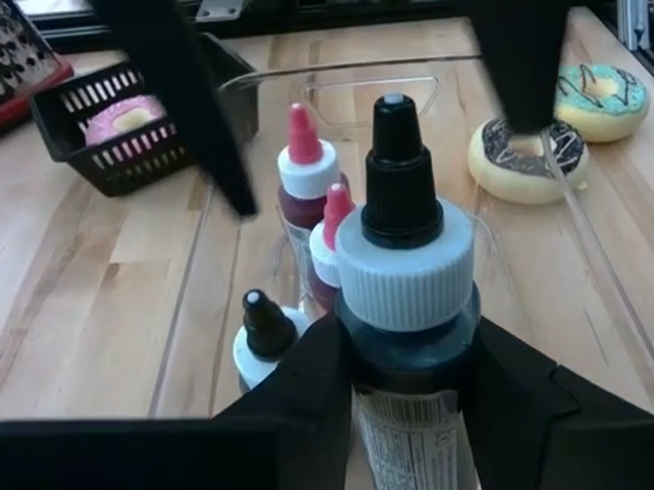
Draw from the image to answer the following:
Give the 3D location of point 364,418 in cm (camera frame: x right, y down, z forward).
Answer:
(0.9, 4.0, 10.1)

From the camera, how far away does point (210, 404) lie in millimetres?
235

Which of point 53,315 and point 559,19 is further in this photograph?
point 53,315

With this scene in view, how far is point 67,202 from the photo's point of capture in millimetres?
358

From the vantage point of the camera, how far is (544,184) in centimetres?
27.8

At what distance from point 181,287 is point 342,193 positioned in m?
0.176

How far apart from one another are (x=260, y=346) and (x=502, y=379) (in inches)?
3.09

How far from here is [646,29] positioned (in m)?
0.407

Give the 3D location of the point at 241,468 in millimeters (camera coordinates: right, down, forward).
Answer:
(-7, 18, 36)

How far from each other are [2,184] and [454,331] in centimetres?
42.2

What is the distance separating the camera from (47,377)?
10.21 inches

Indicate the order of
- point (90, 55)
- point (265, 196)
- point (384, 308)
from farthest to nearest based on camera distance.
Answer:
1. point (90, 55)
2. point (265, 196)
3. point (384, 308)

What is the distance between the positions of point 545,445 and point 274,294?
0.228m

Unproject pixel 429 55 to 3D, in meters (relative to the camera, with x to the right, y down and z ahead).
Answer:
(0.106, -0.195, 0.444)

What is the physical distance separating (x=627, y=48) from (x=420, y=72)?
0.692ft

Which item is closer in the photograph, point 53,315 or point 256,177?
point 53,315

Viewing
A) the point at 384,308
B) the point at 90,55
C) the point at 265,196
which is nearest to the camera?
the point at 384,308

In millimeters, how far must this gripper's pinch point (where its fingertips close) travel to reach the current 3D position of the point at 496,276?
176

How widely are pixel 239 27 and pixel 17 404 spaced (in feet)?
1.400

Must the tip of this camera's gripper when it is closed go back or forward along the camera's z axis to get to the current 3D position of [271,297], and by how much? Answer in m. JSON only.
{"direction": "forward", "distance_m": 0.167}

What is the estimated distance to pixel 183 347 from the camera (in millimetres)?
261

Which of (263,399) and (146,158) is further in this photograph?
(146,158)

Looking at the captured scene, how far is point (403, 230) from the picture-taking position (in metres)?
0.078

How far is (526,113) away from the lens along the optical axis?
78 millimetres

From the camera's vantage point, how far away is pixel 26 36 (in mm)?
431

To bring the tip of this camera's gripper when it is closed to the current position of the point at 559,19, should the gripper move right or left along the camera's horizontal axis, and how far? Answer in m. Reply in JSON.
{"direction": "right", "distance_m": 0.018}

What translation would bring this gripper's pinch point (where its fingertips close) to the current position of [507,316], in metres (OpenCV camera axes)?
(0.084, 0.021, 0.136)
